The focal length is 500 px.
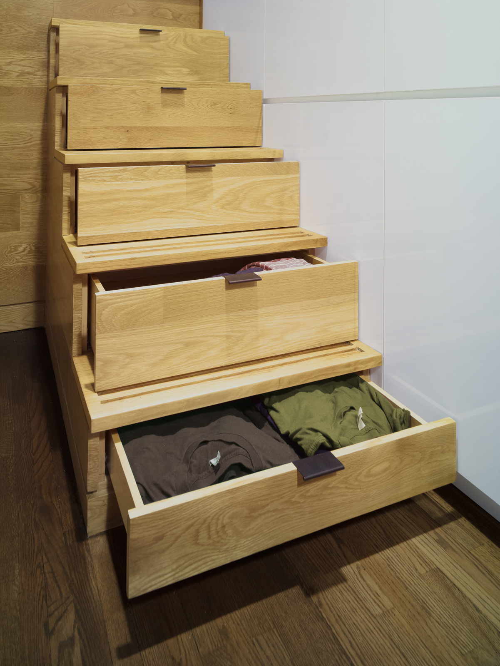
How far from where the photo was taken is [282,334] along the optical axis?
3.77 ft

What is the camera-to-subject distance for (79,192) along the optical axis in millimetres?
1119

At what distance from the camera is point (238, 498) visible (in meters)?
0.80

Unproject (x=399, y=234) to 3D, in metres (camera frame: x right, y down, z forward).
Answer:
(0.33, -0.22, 1.09)

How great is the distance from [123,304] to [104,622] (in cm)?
56

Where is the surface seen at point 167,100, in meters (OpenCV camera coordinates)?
(-0.23, -0.64, 1.37)

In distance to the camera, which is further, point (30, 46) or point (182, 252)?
point (30, 46)

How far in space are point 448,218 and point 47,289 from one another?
142 centimetres

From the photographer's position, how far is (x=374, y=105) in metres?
1.11

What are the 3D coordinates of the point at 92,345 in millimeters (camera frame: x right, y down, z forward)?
(-335, 26, 1058)

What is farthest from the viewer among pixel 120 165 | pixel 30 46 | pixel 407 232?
pixel 30 46

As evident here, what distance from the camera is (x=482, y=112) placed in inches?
34.4

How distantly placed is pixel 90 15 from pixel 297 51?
842 millimetres

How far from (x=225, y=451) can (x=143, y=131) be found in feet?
2.98

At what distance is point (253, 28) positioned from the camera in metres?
1.57

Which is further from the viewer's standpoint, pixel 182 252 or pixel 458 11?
pixel 182 252

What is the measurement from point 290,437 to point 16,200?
137cm

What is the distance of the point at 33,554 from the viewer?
3.14 feet

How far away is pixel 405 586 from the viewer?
90cm

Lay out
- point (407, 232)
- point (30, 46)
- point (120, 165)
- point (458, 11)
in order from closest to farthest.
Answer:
1. point (458, 11)
2. point (407, 232)
3. point (120, 165)
4. point (30, 46)

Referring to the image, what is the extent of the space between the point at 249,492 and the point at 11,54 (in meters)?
1.64

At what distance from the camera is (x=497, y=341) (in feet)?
2.99

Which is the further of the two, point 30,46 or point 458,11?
point 30,46
